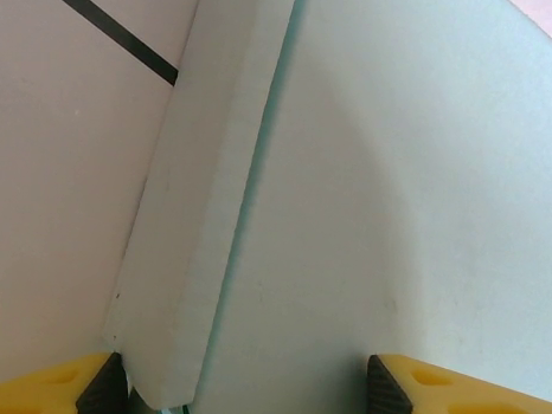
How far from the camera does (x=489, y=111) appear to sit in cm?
11.1

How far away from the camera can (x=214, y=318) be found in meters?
0.07

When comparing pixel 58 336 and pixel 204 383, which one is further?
pixel 58 336

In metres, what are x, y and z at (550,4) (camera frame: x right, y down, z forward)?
(0.113, -0.084, 0.201)

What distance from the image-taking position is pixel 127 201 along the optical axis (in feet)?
0.34

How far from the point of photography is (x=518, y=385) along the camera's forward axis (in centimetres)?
12.4

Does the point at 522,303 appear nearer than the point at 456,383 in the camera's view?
No

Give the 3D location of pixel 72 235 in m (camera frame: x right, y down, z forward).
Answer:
(-0.044, 0.006, 0.099)

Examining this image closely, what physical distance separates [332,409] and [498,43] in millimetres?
88

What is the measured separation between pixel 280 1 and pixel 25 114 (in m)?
0.06

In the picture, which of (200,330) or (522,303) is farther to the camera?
(522,303)

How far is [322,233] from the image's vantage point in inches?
3.39

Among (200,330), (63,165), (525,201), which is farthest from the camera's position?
(525,201)

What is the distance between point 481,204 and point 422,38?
0.04 m

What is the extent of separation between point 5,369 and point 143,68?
7.2 cm

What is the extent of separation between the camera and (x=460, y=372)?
0.362ft

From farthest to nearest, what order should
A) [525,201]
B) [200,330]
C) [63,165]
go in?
[525,201] → [63,165] → [200,330]

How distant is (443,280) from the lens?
0.346 ft

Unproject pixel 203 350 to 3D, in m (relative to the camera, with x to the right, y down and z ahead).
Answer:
(-0.012, 0.023, 0.074)

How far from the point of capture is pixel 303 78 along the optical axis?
0.08 metres

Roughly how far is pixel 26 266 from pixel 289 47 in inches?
2.70

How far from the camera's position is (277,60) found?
0.260 feet

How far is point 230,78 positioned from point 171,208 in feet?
0.09
